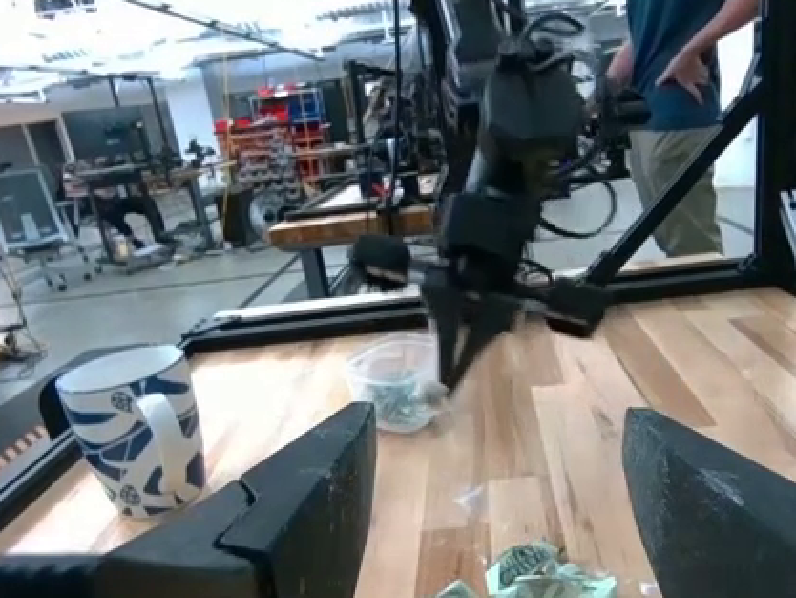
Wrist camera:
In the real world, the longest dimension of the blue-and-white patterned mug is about 12.0 cm.
